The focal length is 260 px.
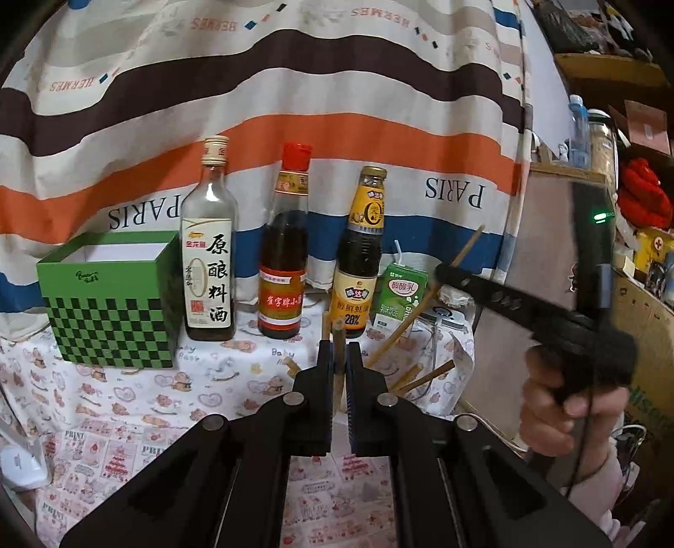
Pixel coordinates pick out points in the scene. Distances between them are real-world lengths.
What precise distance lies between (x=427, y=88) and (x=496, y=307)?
36.4 cm

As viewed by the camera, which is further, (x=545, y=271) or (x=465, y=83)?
(x=545, y=271)

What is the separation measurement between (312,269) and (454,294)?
0.217 m

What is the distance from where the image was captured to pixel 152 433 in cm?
26.8

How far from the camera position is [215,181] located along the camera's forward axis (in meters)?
0.256

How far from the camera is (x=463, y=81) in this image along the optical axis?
27.6 centimetres

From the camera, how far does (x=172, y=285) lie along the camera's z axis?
26.4 centimetres

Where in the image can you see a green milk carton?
[401, 295]

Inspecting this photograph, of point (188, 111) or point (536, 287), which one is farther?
point (536, 287)

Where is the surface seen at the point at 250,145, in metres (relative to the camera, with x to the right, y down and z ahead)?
(-0.102, -0.163, 0.268)

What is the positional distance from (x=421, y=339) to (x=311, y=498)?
1.014ft

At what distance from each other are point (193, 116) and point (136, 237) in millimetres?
182

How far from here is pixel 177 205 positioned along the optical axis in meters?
0.309

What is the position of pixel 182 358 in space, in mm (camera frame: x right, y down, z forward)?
(-191, 96, 271)

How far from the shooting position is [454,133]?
12.72 inches

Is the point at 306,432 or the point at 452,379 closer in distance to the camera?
the point at 306,432

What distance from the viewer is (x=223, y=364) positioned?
29.6 cm

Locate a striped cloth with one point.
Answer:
[320,97]

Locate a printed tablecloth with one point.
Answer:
(126,404)

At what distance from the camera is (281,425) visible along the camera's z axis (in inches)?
2.62
